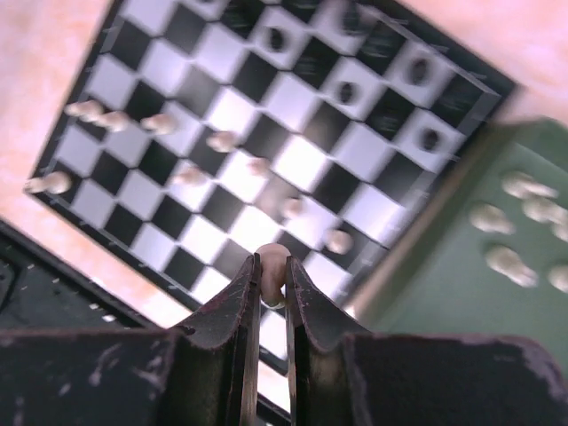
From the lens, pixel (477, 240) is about 26.3 centimetres away.
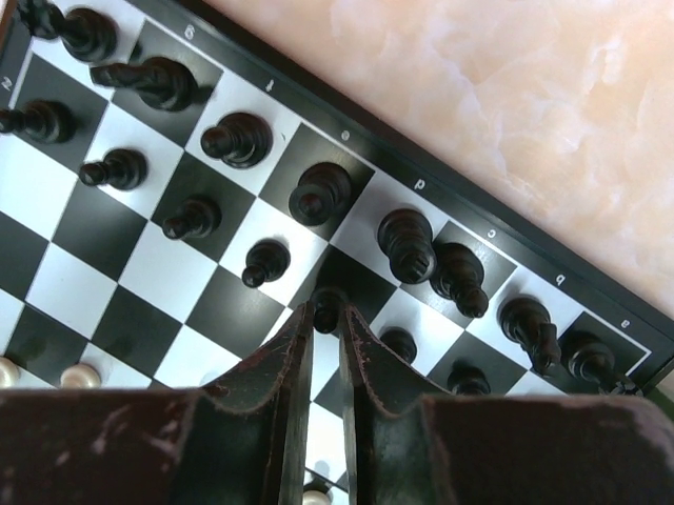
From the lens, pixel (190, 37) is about 14.0 centimetres away.
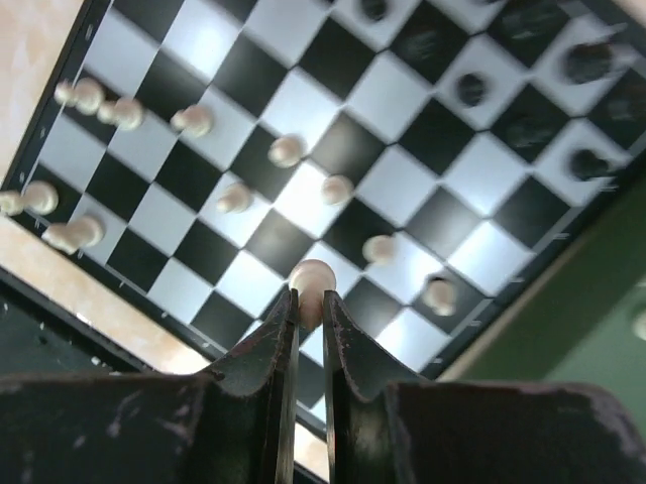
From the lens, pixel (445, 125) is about 19.7 centimetres away.
